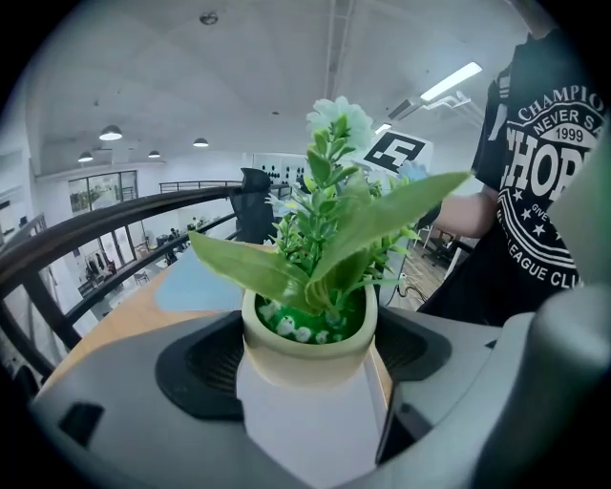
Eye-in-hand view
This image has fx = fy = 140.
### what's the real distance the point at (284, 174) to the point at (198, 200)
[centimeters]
Approximately 732.9cm.

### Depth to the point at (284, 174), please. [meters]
It's about 7.173m away.

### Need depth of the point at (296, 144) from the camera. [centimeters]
Approximately 528.0cm.

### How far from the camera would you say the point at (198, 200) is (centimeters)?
Close to 66.2cm.

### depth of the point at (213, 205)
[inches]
It's roughly 233.0in from the lens.

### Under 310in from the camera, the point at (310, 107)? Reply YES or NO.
YES

